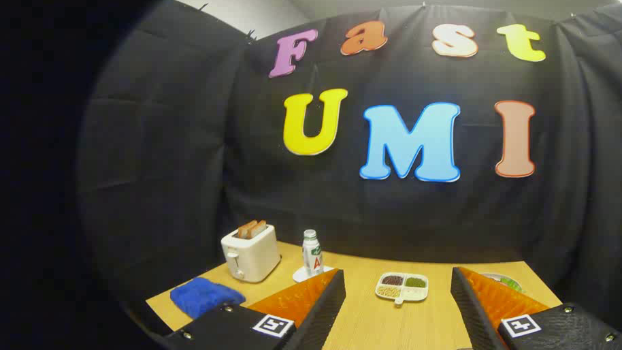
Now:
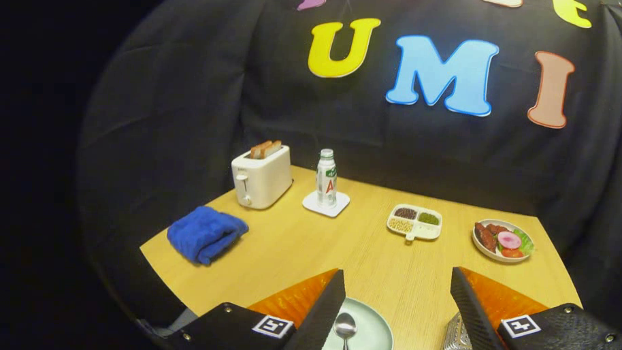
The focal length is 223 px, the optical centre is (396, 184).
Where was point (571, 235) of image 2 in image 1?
[560, 269]
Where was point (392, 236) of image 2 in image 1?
[381, 302]
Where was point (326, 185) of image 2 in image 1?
[313, 262]
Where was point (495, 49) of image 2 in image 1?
[456, 109]
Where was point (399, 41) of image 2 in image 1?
[367, 113]
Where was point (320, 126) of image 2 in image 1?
[301, 205]
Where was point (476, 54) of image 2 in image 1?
[439, 119]
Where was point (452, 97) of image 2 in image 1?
[421, 167]
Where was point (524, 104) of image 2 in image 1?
[491, 158]
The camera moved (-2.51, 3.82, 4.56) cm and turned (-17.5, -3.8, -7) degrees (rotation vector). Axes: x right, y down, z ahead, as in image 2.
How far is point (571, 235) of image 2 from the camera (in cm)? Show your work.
Same point in image 1: (560, 269)
Lens distortion: too large to triangulate
Depth by eye ≈ 70.4 cm
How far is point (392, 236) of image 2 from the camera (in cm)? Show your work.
Same point in image 1: (381, 302)
Lens distortion: too large to triangulate
Depth by eye ≈ 59.3 cm
